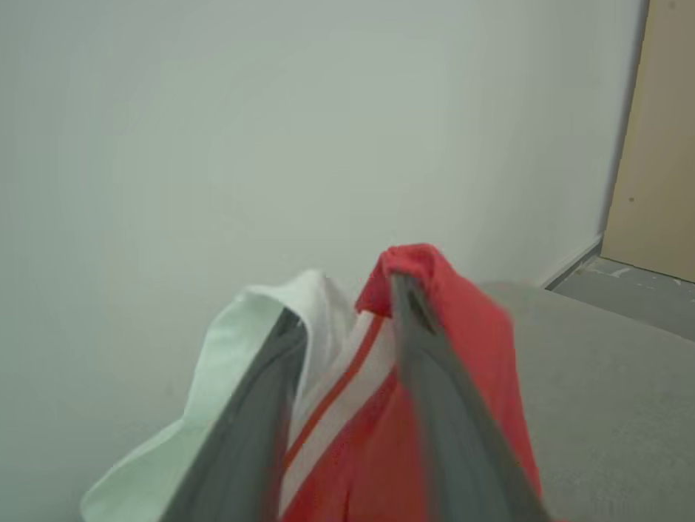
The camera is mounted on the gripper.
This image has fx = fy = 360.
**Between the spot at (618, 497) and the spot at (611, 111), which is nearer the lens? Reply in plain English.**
The nearer one is the spot at (618, 497).

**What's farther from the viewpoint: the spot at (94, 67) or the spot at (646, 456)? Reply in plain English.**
I think the spot at (94, 67).

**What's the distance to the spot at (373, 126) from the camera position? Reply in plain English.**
It's about 50.0 centimeters away.

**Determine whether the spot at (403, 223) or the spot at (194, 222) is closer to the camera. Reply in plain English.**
The spot at (194, 222), I think.

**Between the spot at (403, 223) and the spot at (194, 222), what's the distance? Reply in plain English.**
Estimated: 32.4 centimeters.

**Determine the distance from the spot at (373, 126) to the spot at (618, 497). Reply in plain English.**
Approximately 46.7 centimeters.

